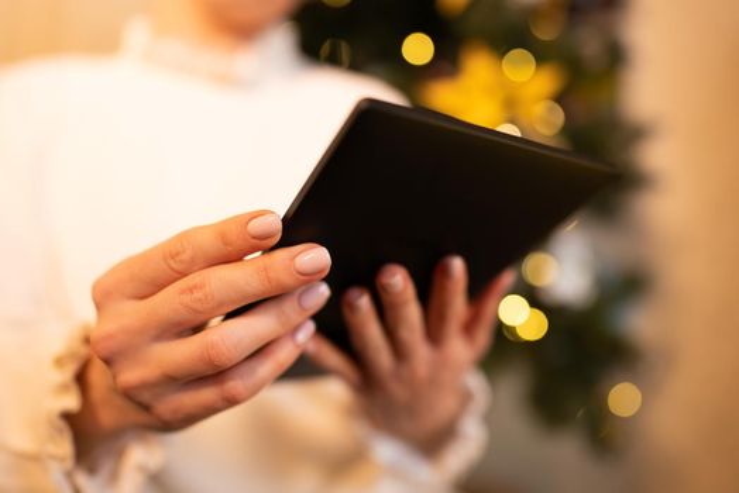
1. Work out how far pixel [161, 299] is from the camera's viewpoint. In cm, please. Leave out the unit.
48.3
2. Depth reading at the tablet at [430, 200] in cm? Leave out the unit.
51.1
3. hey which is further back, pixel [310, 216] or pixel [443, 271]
pixel [443, 271]
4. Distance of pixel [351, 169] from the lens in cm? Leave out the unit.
46.5
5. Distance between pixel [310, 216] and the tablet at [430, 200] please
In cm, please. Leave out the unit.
7.4
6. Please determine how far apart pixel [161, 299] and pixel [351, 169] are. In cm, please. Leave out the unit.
12.2
